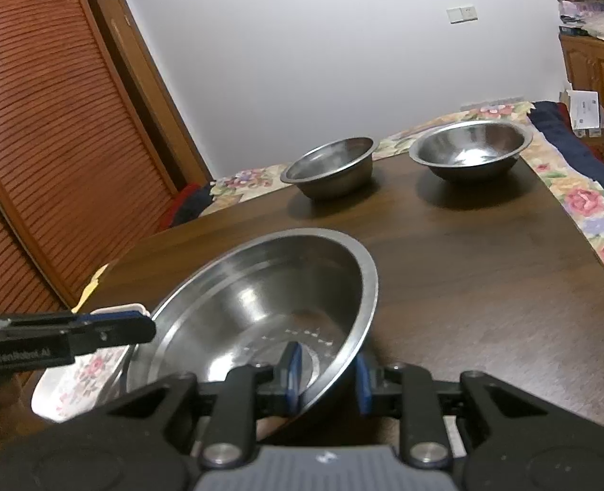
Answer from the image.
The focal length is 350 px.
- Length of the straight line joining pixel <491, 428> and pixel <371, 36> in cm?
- 214.4 cm
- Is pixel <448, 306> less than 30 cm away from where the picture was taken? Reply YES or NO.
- YES
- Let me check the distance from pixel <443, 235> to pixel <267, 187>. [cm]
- 118.4 cm
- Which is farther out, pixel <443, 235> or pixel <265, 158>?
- Pixel <265, 158>
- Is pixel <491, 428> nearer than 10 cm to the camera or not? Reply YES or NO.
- YES
